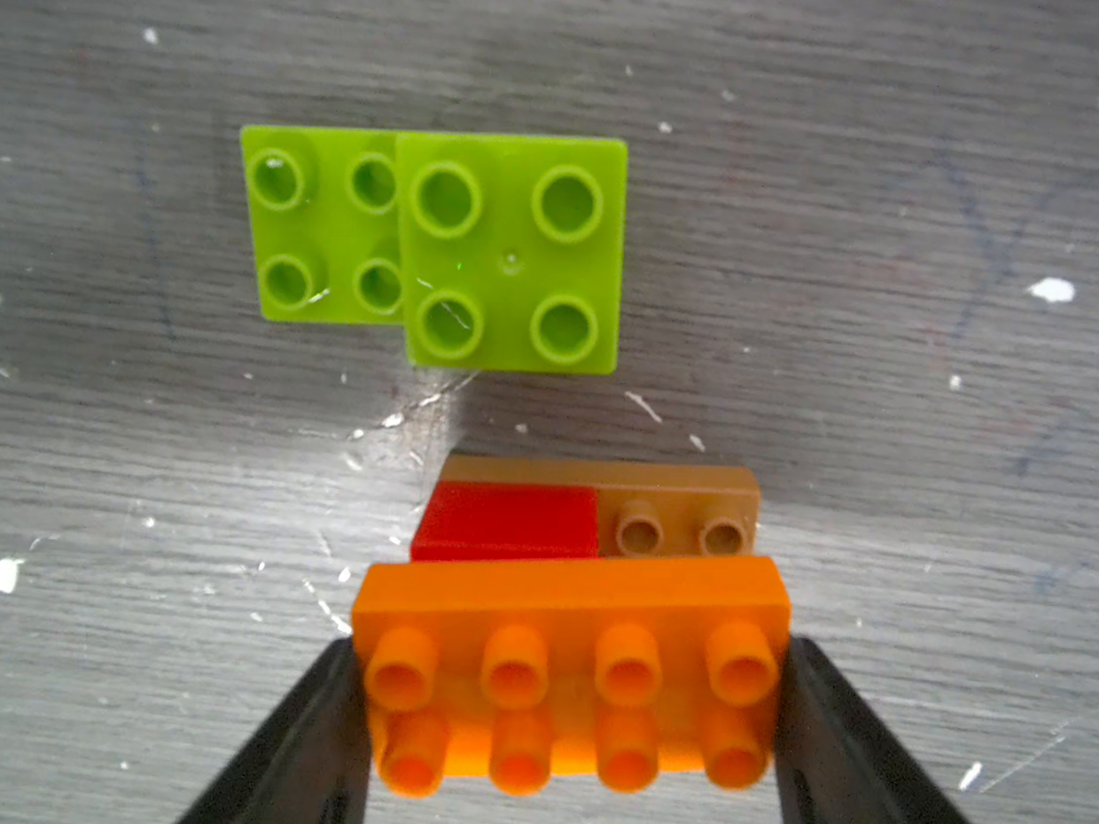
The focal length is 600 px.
Input: Along whichever side is longest, how long is the orange brick located at (x=540, y=668)?
[1] 0.031 m [2] 0.099 m [3] 0.056 m
Output: 3
Input: Planning a pinch grasp: is the lime green brick located at (x=510, y=206) narrower than the 0.063 m finger gap?
[1] Yes [2] No
Output: 1
Input: how far away is the orange brick located at (x=540, y=668) from the camera in this shot
[1] 0.079 m [2] 0.036 m
Output: 1
